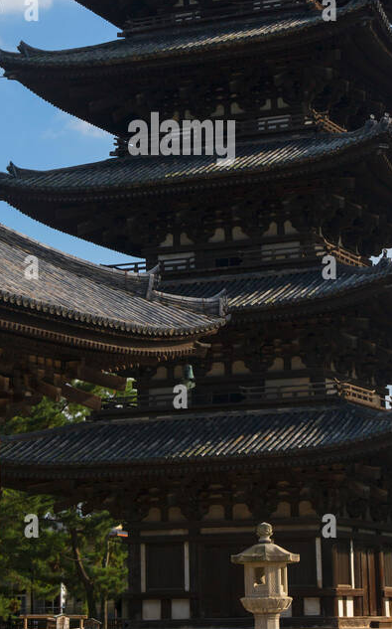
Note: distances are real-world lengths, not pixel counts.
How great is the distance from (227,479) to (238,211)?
25.1ft

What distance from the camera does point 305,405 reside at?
3751cm

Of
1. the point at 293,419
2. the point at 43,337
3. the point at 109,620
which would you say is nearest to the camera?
the point at 43,337

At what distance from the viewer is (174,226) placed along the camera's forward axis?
40.6 meters

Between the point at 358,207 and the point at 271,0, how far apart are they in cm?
673

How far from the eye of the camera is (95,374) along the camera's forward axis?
85.2 feet

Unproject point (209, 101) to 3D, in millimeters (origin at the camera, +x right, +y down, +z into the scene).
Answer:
(418, -6327, 41224)

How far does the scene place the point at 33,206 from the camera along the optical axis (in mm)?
40710

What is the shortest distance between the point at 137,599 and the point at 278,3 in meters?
17.4

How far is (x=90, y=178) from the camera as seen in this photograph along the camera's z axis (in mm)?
40932

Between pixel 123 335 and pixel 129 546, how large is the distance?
15.3m

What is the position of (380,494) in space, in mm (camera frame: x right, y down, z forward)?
(4985, 4824, 38285)

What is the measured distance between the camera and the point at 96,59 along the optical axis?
40.4 meters

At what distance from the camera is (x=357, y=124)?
43.6m

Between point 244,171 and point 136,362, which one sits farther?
point 244,171

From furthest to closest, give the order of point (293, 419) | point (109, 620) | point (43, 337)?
point (109, 620) > point (293, 419) > point (43, 337)

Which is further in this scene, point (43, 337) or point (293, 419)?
point (293, 419)

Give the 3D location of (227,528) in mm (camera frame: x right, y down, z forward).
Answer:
(837, 5610, 37499)

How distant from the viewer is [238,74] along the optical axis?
40.2 m

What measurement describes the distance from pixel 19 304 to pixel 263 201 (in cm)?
1856

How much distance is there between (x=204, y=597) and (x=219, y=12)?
17065mm

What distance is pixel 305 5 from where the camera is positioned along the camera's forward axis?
132 feet

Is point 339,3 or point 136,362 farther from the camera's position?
point 339,3
